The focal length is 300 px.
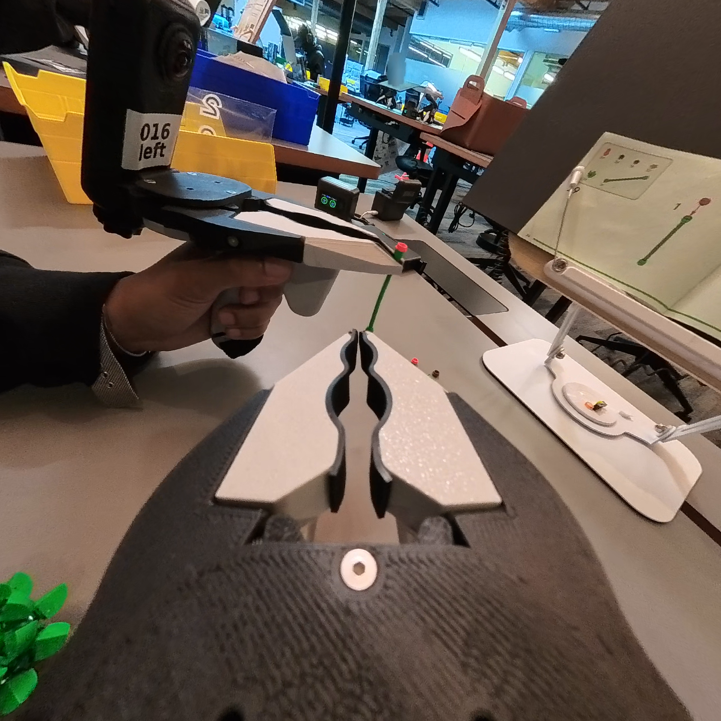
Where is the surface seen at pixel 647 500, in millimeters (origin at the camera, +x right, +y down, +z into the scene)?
(263, 129, 278)

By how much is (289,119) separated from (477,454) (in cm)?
85.5

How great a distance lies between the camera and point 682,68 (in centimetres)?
23.6

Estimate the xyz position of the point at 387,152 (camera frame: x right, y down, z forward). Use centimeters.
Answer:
(28.7, -219.4, 319.3)

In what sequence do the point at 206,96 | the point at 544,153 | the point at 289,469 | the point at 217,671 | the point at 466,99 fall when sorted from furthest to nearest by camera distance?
1. the point at 466,99
2. the point at 206,96
3. the point at 544,153
4. the point at 289,469
5. the point at 217,671

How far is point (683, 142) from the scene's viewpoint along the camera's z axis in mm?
232

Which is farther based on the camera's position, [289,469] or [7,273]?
[7,273]

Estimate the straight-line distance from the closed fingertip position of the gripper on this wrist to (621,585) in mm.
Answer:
265

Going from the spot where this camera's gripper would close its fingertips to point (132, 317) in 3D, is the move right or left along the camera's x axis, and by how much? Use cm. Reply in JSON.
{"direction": "left", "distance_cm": 14.3}

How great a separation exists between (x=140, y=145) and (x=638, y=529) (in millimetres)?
450

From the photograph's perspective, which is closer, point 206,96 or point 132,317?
point 132,317

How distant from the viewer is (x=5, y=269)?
184 mm

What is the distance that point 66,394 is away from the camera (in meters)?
0.211

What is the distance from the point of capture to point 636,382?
6.079ft

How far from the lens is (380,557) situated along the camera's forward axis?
52 millimetres

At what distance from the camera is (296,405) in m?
0.089

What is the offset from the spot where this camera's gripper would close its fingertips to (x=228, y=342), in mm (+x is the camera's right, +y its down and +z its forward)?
(-105, 0, 87)

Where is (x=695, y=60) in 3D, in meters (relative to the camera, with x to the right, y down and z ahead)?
(0.256, -0.230, 0.232)

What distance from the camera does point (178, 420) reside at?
219mm

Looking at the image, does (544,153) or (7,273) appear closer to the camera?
(7,273)

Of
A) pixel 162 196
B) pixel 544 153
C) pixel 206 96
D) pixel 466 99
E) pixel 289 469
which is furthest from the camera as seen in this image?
pixel 466 99

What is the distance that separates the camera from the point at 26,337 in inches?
7.00

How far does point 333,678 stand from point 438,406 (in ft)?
0.206

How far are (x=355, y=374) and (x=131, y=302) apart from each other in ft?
0.607

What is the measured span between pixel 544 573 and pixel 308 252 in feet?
0.541

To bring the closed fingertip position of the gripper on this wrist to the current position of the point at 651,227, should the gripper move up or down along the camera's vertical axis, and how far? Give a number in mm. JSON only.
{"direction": "up", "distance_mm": 90}

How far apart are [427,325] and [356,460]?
23.1 centimetres
